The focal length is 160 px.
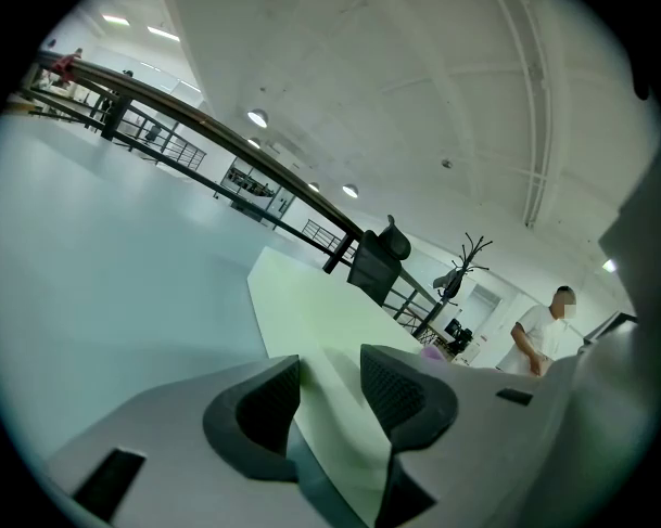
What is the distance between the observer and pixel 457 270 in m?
1.303

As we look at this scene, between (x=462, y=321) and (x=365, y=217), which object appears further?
(x=365, y=217)

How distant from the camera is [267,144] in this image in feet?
16.018

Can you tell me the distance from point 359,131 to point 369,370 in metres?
4.405

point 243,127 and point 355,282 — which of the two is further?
point 243,127

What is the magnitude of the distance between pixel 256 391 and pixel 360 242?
733 millimetres

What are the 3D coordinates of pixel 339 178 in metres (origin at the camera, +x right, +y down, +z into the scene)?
(0.307, -3.139, 5.590)

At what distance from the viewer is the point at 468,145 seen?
6.313 ft

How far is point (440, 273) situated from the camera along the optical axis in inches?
158.30

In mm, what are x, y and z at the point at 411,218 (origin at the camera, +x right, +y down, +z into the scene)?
(2159, -1225, 4005)

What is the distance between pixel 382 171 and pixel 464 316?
4.613 metres

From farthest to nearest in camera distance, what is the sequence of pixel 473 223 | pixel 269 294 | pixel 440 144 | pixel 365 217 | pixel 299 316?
pixel 365 217, pixel 473 223, pixel 440 144, pixel 269 294, pixel 299 316

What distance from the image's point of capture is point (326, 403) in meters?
0.097

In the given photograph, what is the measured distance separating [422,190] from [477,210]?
4.900ft

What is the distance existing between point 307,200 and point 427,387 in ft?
2.768

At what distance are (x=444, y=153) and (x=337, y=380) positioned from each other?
3.876m

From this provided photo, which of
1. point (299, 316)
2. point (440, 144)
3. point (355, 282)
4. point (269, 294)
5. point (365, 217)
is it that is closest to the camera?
point (299, 316)

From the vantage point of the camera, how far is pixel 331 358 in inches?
4.40

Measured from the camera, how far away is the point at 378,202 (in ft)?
15.774

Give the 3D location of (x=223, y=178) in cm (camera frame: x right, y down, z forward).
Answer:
(-405.5, -325.1, 517.2)

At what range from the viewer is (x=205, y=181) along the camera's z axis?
553 millimetres

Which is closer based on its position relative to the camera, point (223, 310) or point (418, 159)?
point (223, 310)

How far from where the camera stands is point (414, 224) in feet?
12.967
